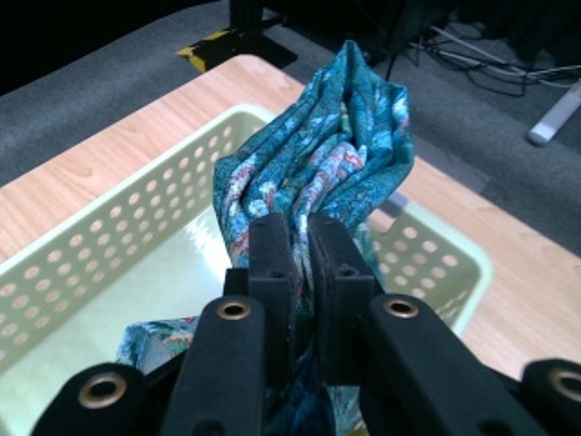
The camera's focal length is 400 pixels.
distance camera the spot at pixel <284, 51>
[cm] Reply in plain English.
=> From the lens, the spot at pixel <284, 51> is about 160.5 cm away.
Using depth, how far is the spot at pixel <295, 195> from the spot at pixel <4, 113>? [cm] Reply in plain English.
=> The distance separating the spot at pixel <295, 195> and the spot at pixel <4, 113> is roughly 136.6 cm.
depth from camera for the spot at pixel <109, 300>
[cm] Reply in plain English.
=> In camera coordinates, the spot at pixel <109, 300> has a depth of 27.9 cm.
